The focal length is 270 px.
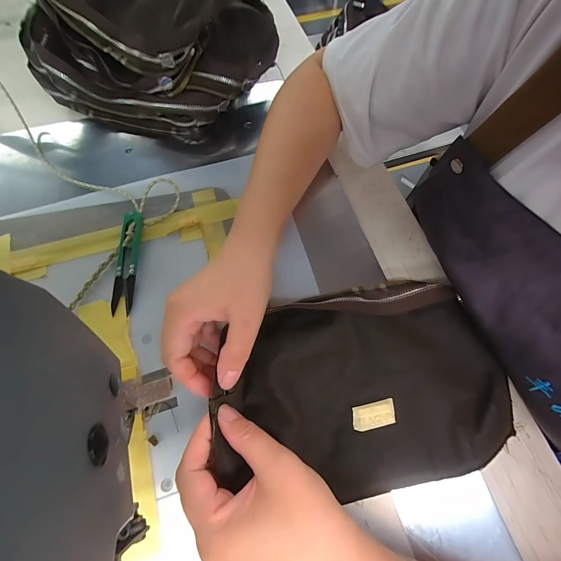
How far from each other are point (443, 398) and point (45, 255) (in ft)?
1.306

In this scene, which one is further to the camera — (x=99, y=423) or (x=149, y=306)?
(x=149, y=306)

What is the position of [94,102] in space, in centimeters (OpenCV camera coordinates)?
(-23.0, -21.9, 33.7)

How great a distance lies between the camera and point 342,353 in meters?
0.235

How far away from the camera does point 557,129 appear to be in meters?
0.175

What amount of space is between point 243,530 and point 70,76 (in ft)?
1.587

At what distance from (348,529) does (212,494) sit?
7.9 centimetres

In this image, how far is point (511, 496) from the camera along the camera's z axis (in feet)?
0.711

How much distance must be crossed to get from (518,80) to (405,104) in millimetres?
81

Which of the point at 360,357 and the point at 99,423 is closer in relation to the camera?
the point at 99,423

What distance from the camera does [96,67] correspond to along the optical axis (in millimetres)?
325

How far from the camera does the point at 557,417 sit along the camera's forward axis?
0.640 feet

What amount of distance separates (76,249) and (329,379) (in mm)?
283

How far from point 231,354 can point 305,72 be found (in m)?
0.284

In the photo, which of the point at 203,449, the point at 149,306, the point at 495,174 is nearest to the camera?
the point at 203,449

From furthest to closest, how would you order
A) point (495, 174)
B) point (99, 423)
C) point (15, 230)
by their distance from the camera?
point (15, 230) > point (495, 174) > point (99, 423)

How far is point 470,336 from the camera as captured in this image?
24.2 centimetres

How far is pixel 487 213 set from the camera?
211 millimetres

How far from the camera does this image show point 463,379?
0.760 ft

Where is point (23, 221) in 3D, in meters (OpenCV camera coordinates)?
(-0.275, -0.063, 0.293)

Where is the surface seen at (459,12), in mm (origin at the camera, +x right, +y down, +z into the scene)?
(122, -183, 186)

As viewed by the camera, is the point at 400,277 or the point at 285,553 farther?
the point at 400,277

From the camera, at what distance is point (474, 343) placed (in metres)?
0.240
